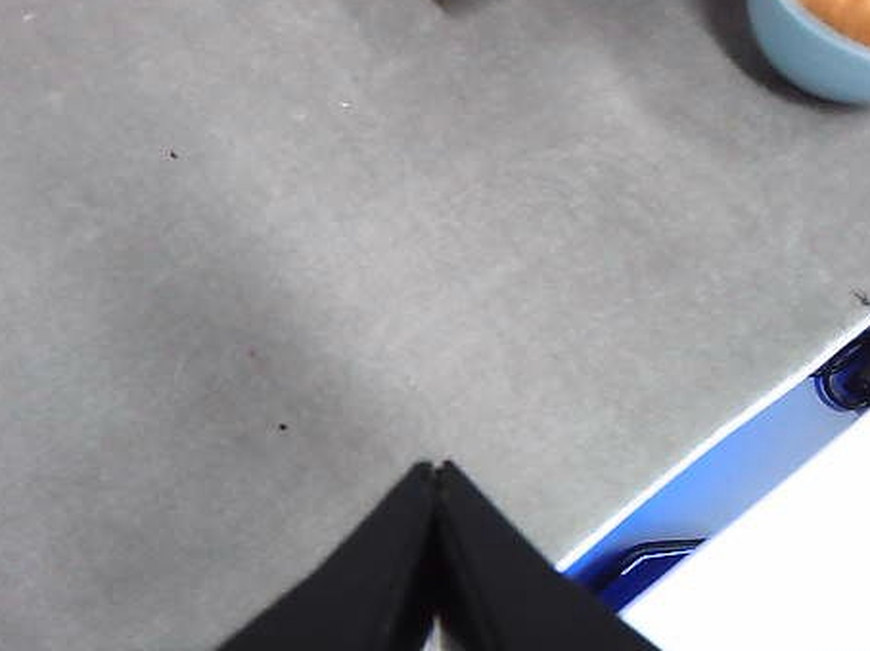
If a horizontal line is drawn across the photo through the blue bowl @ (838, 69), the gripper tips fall below it.
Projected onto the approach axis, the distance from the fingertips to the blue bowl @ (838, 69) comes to 32 centimeters.
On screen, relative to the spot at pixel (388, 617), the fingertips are higher.
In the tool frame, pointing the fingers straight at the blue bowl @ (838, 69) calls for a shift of 19 centimeters to the right and 4 centimeters up.
